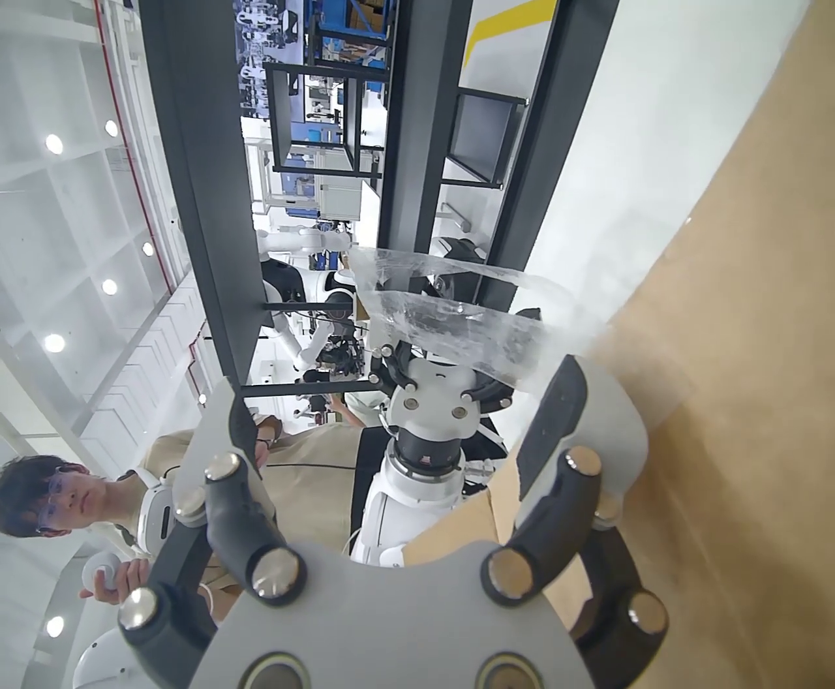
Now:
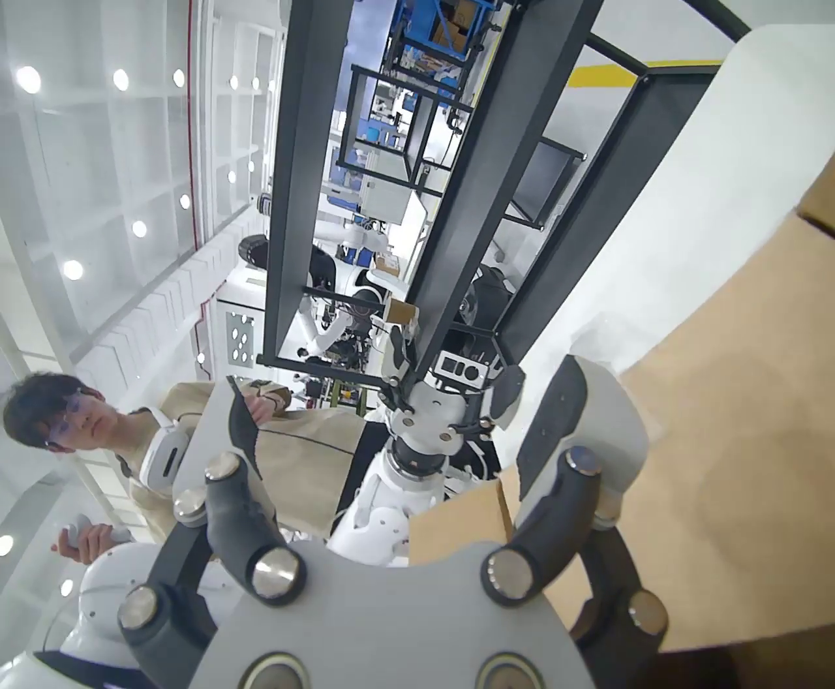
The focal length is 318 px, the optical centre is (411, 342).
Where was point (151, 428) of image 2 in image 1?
[140, 490]
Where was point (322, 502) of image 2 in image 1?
[333, 524]
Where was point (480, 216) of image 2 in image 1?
[416, 185]
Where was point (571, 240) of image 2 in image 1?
[528, 190]
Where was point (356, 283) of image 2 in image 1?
[325, 288]
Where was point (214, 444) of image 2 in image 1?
on the gripper
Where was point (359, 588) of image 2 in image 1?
on the gripper
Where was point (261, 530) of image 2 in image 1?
on the gripper
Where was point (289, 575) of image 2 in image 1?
on the gripper
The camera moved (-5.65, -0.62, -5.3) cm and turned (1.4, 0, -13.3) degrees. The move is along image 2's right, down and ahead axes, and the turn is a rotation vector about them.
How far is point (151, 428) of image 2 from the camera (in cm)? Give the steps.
Match in image 1: (140, 490)
Lens distortion: too large to triangulate
Depth by eye ≈ 82.1 cm
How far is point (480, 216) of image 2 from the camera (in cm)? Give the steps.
Match in image 1: (416, 185)
Lens distortion: small
Without the rotation = (416, 185) rotated by (-1.4, 0, 13.3) degrees = (451, 200)
Shift in x = 451 - 480 = -29 px
Pixels from centre = 451 - 411 = 40 px
Depth = (focal length · move right - pixels from centre · move ahead) / shift = (318 · (-5.65) - 40 · (-5.3)) / (-29) = (-1796.7 - (-212)) / (-29) = -1584.7 / (-29) = 54.6 cm
